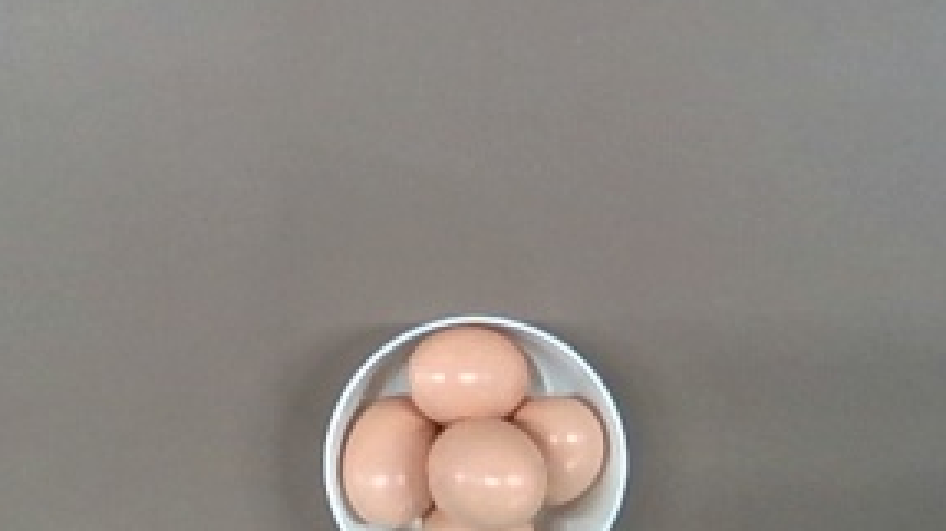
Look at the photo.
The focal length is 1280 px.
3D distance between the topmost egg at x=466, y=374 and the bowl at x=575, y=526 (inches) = 3.3
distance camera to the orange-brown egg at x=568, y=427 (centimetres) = 50.4
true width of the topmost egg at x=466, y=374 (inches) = 1.9
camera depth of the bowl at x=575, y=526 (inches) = 20.5
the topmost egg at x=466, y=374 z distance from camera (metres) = 0.498
